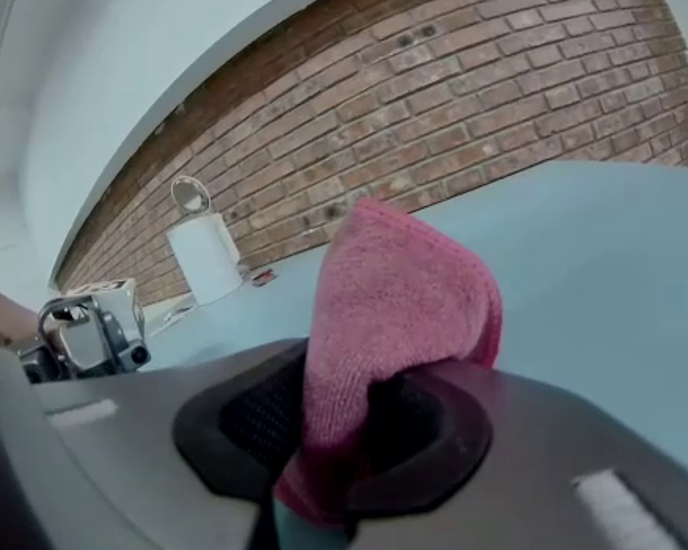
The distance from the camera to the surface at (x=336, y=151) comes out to 57.2 centimeters.
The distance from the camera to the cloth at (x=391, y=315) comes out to 8.8 centimeters.
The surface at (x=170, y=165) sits 73.0 centimeters from the camera.
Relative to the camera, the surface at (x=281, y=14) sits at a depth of 38.4 centimeters.
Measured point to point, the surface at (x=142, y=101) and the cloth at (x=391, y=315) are 100.1 centimeters apart.
